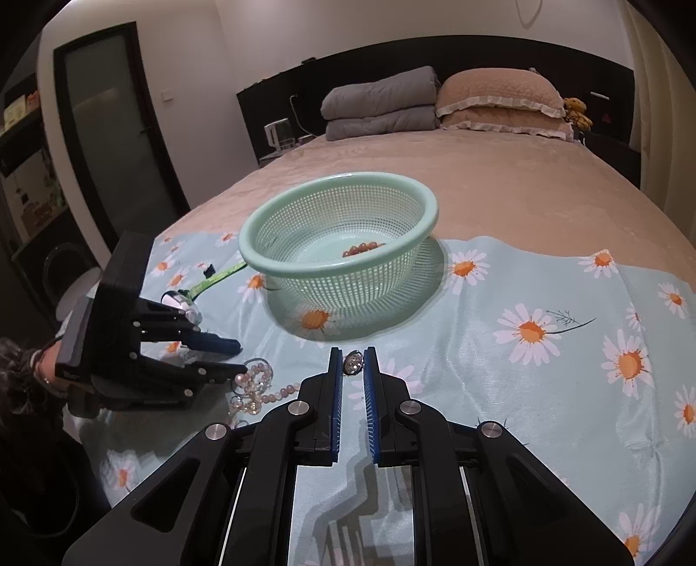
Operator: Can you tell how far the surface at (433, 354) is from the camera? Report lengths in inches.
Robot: It's roughly 8 in from the lens.
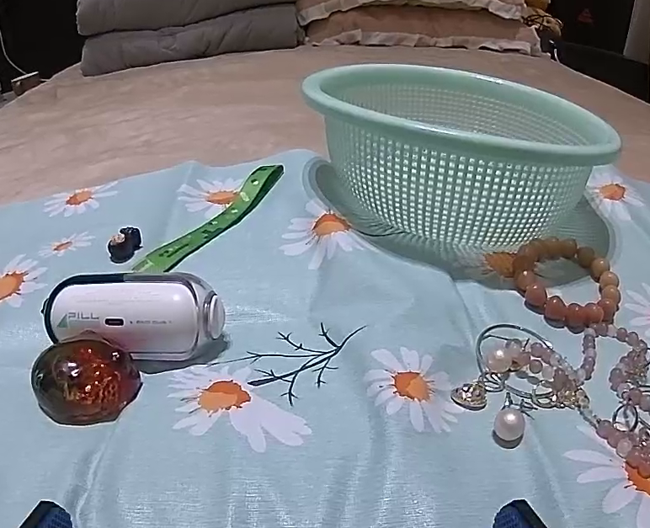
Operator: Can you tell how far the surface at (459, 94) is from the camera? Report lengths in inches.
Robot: It's roughly 16 in from the lens.
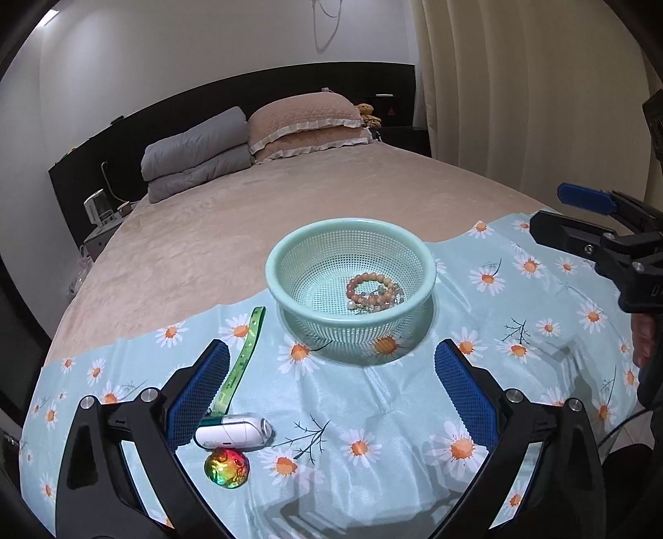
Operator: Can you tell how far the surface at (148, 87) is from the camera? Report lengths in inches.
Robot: It's roughly 41 in from the lens.
